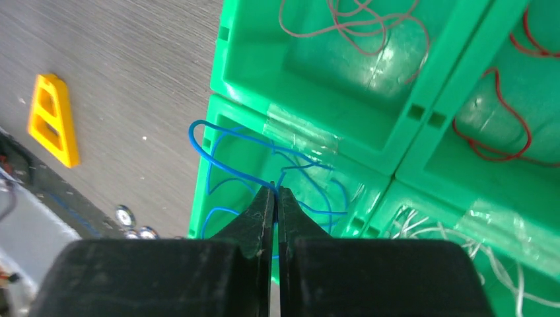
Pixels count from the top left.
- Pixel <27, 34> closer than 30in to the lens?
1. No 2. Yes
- 2.
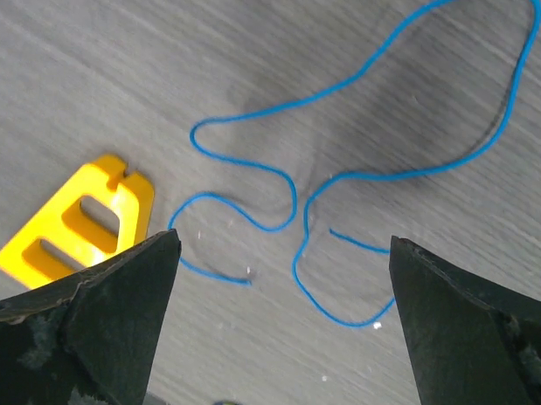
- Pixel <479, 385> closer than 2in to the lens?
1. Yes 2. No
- 2.
